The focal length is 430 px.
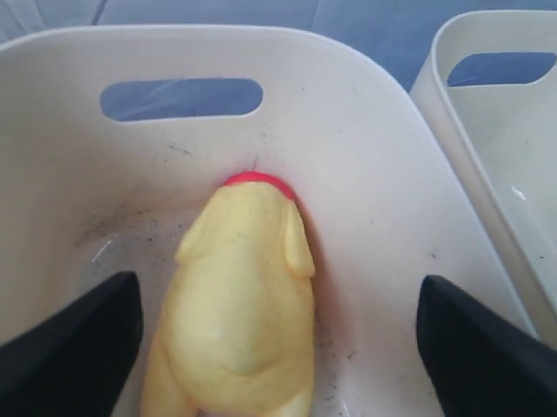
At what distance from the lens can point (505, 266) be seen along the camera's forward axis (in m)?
0.153

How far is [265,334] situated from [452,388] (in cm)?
9.9

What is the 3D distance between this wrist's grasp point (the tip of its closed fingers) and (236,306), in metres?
0.072

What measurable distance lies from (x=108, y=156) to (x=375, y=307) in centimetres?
15.4

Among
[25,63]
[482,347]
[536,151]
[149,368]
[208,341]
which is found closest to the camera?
[482,347]

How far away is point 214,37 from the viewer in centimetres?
18.5

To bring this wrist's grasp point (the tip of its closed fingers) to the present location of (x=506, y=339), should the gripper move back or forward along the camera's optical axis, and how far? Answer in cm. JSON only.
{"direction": "back", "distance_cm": 3.5}

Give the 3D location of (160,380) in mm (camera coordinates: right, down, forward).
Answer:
(-54, 89, 201)

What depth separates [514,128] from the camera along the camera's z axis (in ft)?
1.043

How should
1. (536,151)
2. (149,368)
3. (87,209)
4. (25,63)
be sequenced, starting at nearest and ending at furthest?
(25,63) < (149,368) < (87,209) < (536,151)

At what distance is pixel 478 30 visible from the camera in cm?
24.2

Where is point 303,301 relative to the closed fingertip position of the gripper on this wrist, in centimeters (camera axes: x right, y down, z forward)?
(1.1, 2.5, 9.8)

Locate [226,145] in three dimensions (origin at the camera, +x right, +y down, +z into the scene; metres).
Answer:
(-0.029, -0.024, 0.240)

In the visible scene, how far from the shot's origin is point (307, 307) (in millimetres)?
219

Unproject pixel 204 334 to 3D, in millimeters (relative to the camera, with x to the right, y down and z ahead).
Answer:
(-31, 62, 183)

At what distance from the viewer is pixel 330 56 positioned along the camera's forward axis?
197 mm

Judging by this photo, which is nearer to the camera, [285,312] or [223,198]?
[285,312]

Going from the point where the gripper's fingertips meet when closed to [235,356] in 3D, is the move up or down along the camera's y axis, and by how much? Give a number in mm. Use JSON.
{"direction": "down", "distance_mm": 38}

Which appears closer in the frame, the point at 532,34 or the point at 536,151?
the point at 532,34

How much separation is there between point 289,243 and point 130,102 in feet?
0.777

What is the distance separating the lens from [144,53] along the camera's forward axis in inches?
7.08

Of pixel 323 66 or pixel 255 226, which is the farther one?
pixel 255 226

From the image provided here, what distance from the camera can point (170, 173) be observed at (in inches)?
9.73

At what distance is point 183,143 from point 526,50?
8.12 inches

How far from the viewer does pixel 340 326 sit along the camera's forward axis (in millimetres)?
248

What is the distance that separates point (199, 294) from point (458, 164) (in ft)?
0.402

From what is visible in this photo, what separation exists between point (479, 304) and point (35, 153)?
17.3cm
